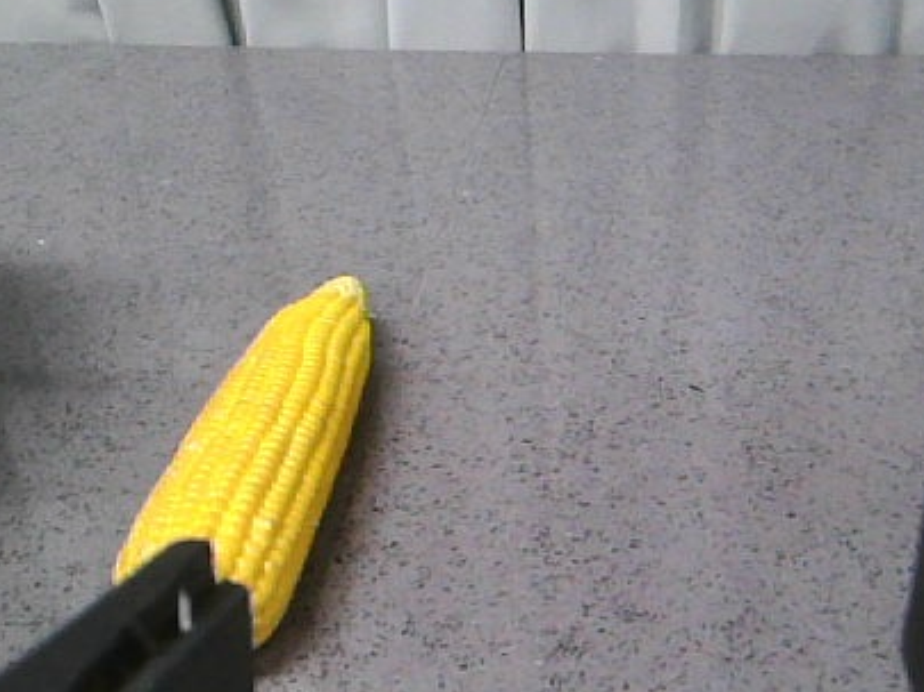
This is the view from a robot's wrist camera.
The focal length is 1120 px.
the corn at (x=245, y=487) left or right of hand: left
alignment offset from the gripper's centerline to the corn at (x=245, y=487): 9 centimeters to the left, 10 centimeters down
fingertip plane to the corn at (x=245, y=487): 19 centimeters
